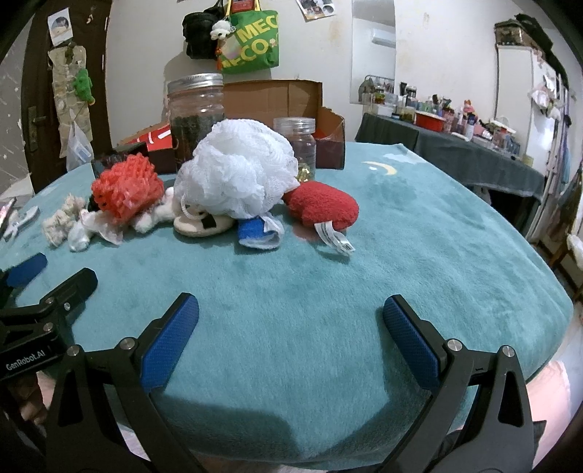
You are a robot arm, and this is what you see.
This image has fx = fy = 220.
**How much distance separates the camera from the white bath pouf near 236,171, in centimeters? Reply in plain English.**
In this image, the depth of the white bath pouf near 236,171 is roughly 12.9 centimeters.

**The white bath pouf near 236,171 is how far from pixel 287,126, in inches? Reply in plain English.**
The direct distance between pixel 287,126 and the white bath pouf near 236,171 works out to 3.4 inches.

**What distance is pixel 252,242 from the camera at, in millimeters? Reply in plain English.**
The z-distance from the camera to pixel 252,242 is 144 millimeters.

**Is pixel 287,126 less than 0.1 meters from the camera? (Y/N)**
N

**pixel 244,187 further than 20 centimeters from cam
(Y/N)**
N

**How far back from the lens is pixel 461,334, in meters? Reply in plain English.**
The depth of pixel 461,334 is 0.087 meters.

